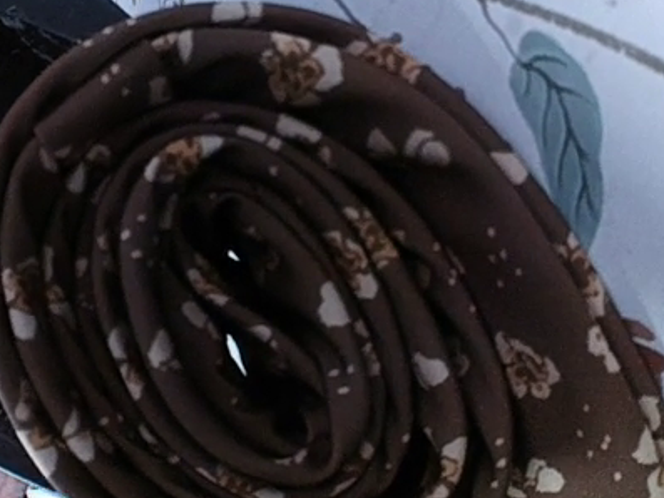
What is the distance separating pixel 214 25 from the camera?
5.9 centimetres

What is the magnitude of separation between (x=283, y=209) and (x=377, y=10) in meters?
0.033

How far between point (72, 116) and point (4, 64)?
6.8cm

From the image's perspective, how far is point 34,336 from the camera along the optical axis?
0.173ft

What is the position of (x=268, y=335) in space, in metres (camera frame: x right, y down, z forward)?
(-0.007, 0.009, 0.061)

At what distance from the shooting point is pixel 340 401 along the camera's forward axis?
0.059 m

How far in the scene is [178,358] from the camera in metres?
0.058

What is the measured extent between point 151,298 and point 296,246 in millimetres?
16

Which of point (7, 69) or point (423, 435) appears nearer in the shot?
point (423, 435)

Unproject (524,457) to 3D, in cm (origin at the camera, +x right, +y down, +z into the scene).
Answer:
(2.3, 2.5, 6.3)

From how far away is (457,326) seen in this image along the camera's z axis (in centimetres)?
6.2

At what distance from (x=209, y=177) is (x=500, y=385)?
40mm

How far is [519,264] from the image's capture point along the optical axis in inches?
2.30

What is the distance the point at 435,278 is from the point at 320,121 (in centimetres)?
2.2

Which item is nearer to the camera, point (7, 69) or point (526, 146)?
point (526, 146)

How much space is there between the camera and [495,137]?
2.42 inches

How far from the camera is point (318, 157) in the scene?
62 millimetres

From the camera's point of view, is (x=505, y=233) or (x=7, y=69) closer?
(x=505, y=233)

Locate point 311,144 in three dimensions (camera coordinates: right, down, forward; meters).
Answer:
(-0.002, -0.011, 0.062)

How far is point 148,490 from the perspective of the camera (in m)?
0.054
